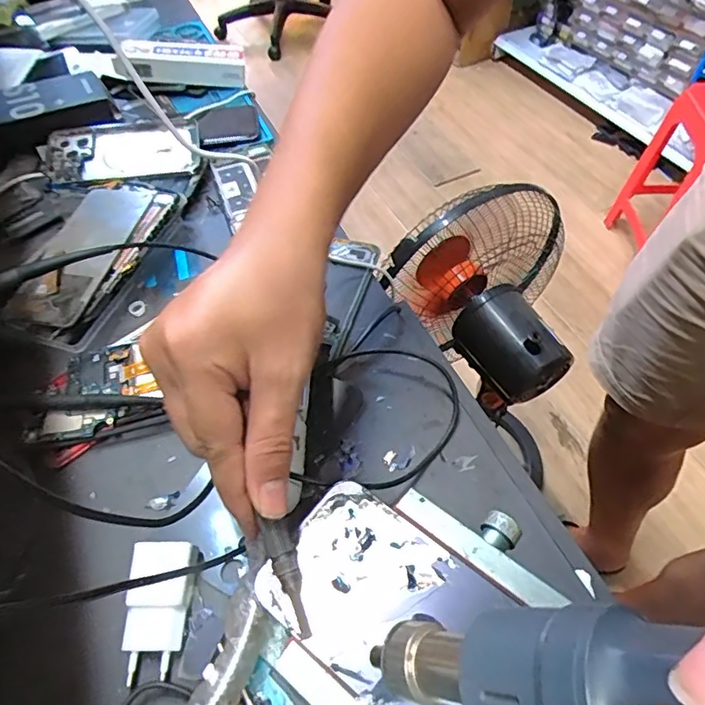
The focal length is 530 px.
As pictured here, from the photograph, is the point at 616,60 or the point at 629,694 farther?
the point at 616,60

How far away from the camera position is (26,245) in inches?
18.86

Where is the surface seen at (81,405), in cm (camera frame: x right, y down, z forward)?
(-19.5, 3.8, 38.2)

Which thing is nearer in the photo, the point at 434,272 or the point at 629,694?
the point at 629,694

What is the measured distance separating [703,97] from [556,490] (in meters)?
0.971

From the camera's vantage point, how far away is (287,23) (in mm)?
2344

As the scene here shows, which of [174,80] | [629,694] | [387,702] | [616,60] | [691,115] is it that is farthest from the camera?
[616,60]

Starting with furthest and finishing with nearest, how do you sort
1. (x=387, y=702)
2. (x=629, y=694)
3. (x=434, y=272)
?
(x=434, y=272)
(x=387, y=702)
(x=629, y=694)

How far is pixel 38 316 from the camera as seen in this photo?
1.384 feet

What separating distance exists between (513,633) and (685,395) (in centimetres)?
54.3

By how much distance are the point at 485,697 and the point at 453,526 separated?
12.6 cm

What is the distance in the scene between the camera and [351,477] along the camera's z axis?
367 millimetres

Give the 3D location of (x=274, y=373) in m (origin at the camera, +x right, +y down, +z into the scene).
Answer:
(-0.035, 0.009, 0.242)

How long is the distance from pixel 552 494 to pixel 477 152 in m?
1.101

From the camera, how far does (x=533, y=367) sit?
700 millimetres

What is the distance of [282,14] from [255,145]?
7.008 feet

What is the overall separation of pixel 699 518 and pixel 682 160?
3.611 feet

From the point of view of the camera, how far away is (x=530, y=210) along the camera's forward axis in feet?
2.466

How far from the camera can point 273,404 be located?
244 millimetres

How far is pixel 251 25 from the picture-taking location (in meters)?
2.437

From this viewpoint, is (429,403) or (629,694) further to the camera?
(429,403)

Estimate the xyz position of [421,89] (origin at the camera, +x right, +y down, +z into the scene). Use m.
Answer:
(0.047, -0.179, 0.362)

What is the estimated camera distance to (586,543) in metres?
0.968
